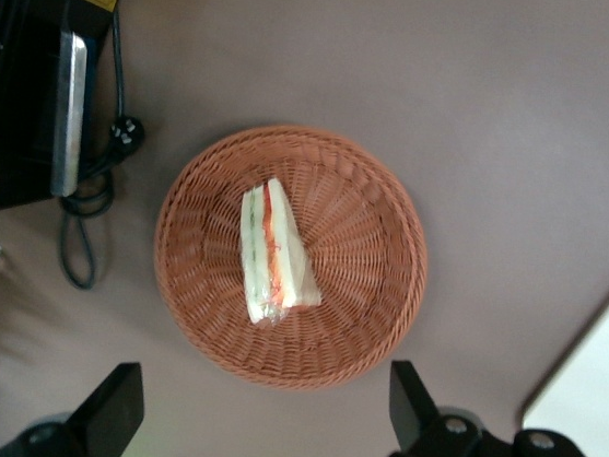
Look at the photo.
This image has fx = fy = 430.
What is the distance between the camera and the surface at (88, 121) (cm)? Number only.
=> 48.3
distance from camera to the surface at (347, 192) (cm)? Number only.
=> 47.0
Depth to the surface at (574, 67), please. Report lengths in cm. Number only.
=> 41.5
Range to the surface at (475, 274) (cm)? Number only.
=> 47.9
